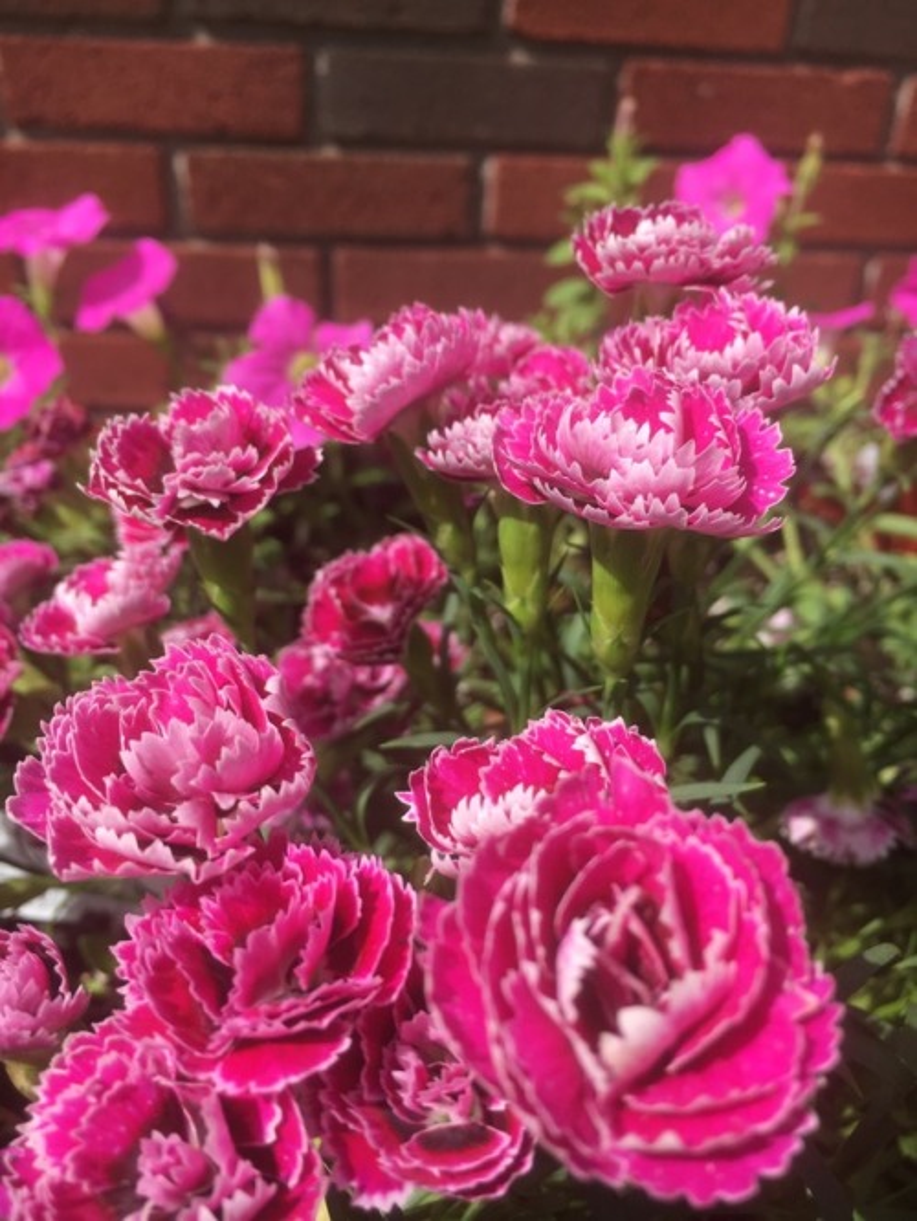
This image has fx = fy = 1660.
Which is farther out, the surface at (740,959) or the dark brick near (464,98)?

The dark brick near (464,98).

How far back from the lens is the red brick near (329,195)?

46.8 inches.

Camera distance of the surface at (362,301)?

48.9 inches.

